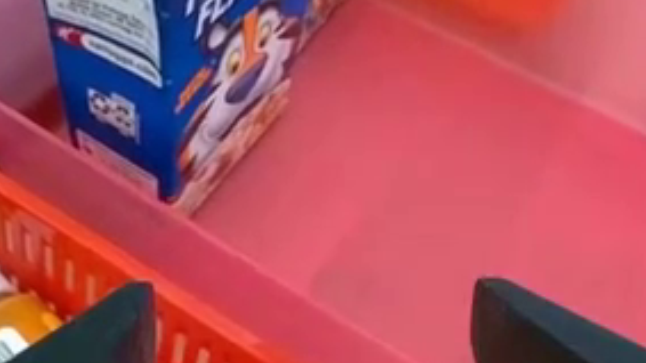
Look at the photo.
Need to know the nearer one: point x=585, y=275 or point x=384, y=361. point x=384, y=361
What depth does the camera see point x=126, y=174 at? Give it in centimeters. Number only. 22.4
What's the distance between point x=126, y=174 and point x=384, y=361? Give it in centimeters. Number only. 10.3
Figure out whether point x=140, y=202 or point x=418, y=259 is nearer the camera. point x=140, y=202
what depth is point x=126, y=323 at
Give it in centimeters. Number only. 8.7
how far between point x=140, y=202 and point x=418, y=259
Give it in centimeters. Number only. 11.4
